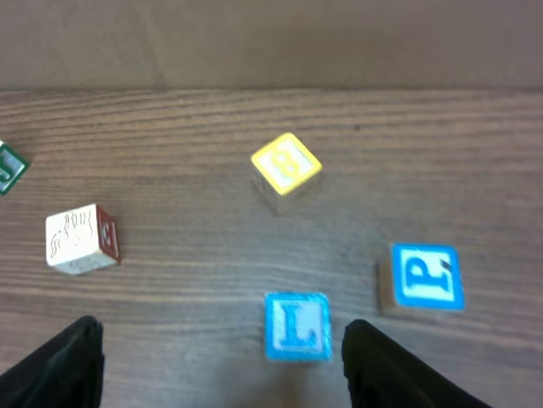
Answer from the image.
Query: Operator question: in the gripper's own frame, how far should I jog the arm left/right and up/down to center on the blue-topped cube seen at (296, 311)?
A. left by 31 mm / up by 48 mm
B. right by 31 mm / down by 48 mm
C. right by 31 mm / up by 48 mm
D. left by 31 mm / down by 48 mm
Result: B
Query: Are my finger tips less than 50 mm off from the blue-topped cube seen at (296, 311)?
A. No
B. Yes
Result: A
